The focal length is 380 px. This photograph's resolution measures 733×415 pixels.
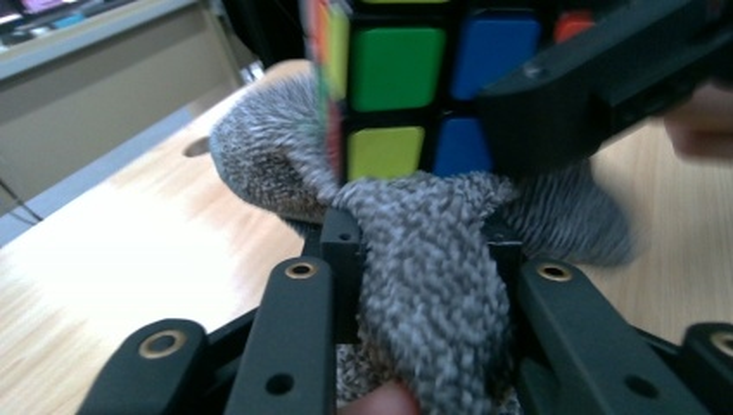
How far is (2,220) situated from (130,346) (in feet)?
5.331

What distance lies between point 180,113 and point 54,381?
163.9 cm

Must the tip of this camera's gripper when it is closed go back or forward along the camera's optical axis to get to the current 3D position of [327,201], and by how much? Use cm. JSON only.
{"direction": "back", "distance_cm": 1.8}

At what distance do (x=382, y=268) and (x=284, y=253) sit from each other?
20.1 centimetres

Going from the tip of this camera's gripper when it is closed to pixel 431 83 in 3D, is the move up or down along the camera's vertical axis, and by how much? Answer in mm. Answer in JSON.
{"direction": "up", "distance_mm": 36}

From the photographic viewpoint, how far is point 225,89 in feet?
5.935

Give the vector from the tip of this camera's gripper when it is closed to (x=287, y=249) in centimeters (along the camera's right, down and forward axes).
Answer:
(-6.5, 2.3, 15.4)

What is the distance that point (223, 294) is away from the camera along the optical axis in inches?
9.81

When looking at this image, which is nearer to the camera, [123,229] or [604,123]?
[604,123]

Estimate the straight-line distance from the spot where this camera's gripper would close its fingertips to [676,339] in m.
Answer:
0.146

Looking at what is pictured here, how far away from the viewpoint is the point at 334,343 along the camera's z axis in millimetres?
60

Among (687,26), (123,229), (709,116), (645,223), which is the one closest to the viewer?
(687,26)

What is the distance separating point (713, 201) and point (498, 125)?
0.731 feet

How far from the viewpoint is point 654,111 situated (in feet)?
0.243

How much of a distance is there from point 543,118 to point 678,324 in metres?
0.162

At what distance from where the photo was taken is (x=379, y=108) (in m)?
0.093

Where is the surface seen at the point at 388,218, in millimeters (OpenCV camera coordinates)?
(5, 2, 80)

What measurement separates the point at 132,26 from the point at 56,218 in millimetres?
1374

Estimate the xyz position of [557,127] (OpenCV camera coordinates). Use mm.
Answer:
(37, -16, 73)

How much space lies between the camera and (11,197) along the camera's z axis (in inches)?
46.29

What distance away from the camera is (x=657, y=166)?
24.7cm

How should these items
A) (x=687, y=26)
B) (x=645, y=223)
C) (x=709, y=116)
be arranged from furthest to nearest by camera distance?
(x=645, y=223), (x=709, y=116), (x=687, y=26)

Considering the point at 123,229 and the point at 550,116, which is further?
the point at 123,229

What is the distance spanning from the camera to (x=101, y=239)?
339 millimetres

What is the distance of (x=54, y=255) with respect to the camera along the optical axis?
0.337m

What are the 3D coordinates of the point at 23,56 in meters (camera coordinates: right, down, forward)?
(-1.070, -0.472, 1.165)

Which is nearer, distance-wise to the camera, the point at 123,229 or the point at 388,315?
the point at 388,315
